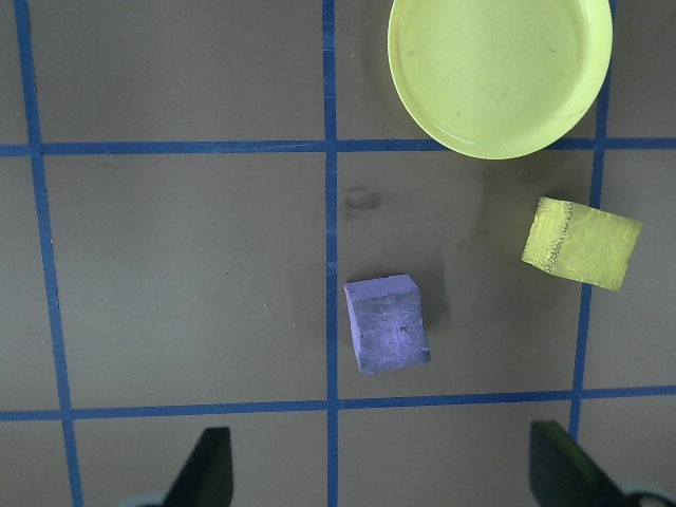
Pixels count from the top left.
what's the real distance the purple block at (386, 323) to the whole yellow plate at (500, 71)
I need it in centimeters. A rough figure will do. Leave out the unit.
23
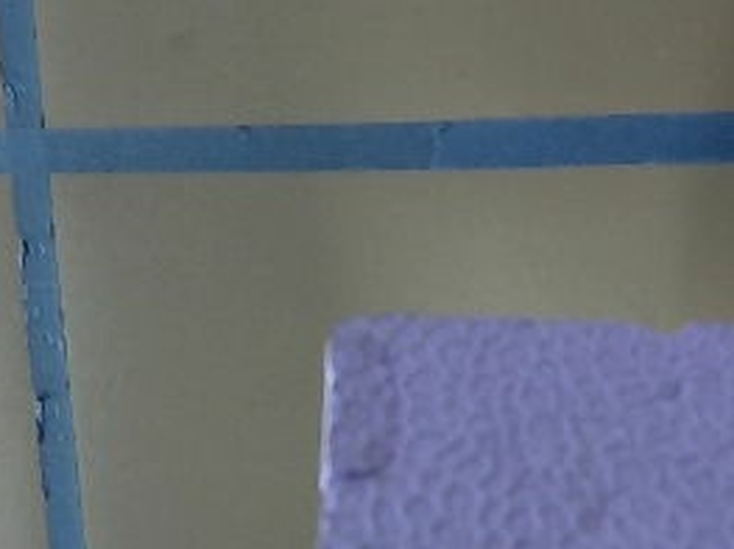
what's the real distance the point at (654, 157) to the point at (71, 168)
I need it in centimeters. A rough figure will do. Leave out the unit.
13
